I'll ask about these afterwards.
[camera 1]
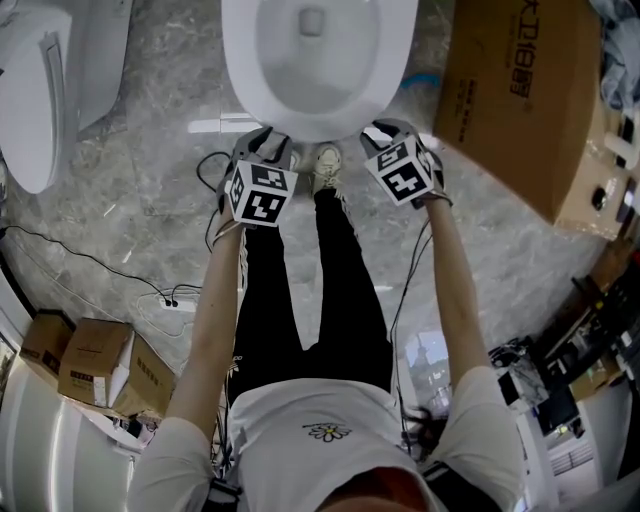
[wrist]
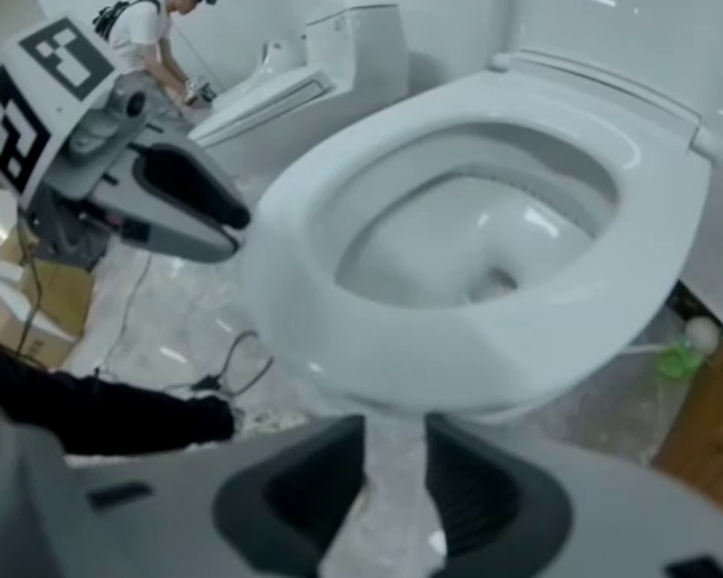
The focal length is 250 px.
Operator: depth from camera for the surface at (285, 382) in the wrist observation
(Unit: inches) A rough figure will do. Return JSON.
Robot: {"result_in": 23}
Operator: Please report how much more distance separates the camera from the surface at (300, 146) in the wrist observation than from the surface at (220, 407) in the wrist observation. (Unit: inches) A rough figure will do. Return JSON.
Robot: {"result_in": 11}
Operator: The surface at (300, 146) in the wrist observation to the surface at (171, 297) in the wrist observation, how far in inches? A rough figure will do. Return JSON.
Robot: {"result_in": 29}
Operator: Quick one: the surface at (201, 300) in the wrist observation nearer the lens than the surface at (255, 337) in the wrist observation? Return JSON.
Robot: {"result": false}
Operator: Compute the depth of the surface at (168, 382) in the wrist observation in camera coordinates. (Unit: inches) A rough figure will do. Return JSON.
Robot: {"result_in": 26}
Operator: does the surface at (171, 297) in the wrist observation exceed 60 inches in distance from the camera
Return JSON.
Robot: {"result": false}
